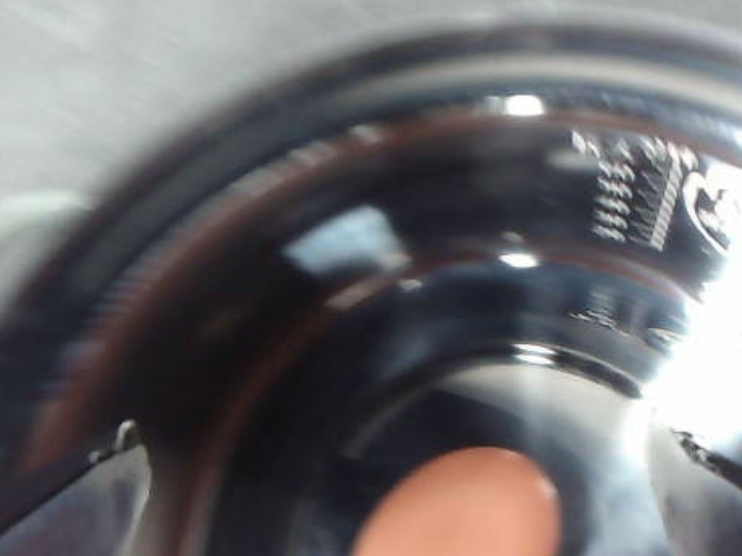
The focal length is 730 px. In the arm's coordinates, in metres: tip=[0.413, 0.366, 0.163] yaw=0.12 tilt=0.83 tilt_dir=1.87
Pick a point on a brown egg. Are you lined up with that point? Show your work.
Brown egg: at (455, 545)
Going straight down, the gripper lands at: (438, 494)
Offset right in the image ≈ 0.004 m
Offset up in the image ≈ -0.012 m
Image right, in the arm's axes = (cos(yaw), sin(yaw)) = (cos(0.12), sin(0.12)) = (0.993, 0.120)
Image up, in the arm's axes = (-sin(yaw), cos(yaw)) = (-0.120, 0.993)
Move = offset right × image right + offset up × image up = 0.004 × (0.993, 0.120) + (-0.012) × (-0.120, 0.993) = (0.005, -0.011) m
New position = tip + move = (0.413, 0.366) + (0.005, -0.011) = (0.418, 0.355) m
Length of the move = √(0.005² + (-0.011)²) = 0.012 m
Lined up (within 0.02 m)? 0.012 < 0.02, so yes
